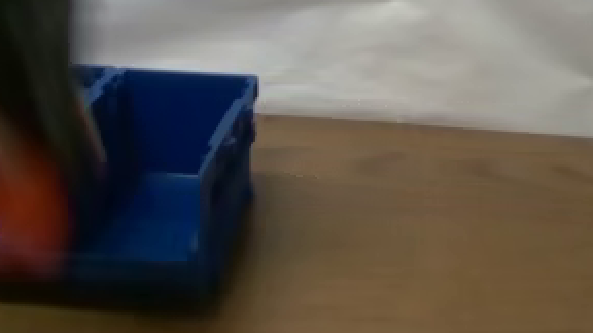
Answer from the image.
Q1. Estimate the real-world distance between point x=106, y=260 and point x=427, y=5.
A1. 13.1in

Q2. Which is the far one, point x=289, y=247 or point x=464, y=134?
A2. point x=464, y=134

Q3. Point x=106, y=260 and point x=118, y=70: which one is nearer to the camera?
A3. point x=106, y=260

